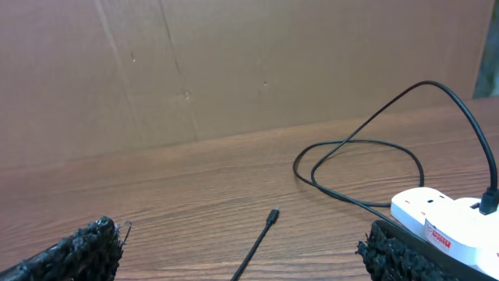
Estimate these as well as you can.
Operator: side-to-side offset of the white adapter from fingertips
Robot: Probably 0.193 m to the right.
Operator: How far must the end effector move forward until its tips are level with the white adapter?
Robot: Still 0.120 m.
